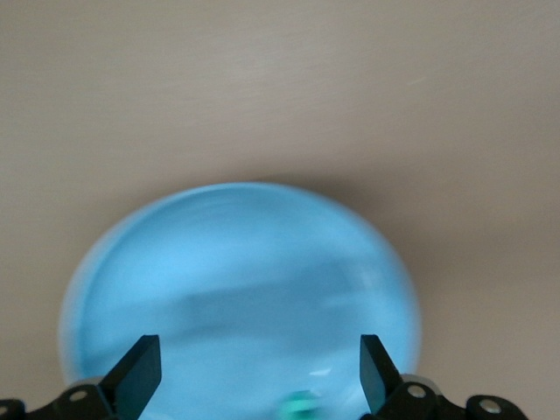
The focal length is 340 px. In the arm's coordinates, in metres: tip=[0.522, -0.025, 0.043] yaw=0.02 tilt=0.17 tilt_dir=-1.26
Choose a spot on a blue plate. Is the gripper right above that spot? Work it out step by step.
Blue plate: pixel (259, 282)
Spot straight below the gripper: (262, 295)
Error right in the picture ≈ -0.002 m
Error up in the picture ≈ 0.009 m
Picture right, in the arm's axes = (cos(yaw), sin(yaw)) = (cos(0.02), sin(0.02)) = (1.000, 0.020)
Picture up, in the arm's axes = (-sin(yaw), cos(yaw)) = (-0.020, 1.000)
Move = error right × picture right + error up × picture up = -0.002 × (1.000, 0.020) + 0.009 × (-0.020, 1.000) = (-0.002, 0.009) m
New position = tip + move = (0.522, -0.025) + (-0.002, 0.009) = (0.520, -0.016) m
Distance to move = √((-0.002)² + 0.009²) = 0.009 m
Lined up (within 0.02 m)? 0.009 < 0.02, so yes
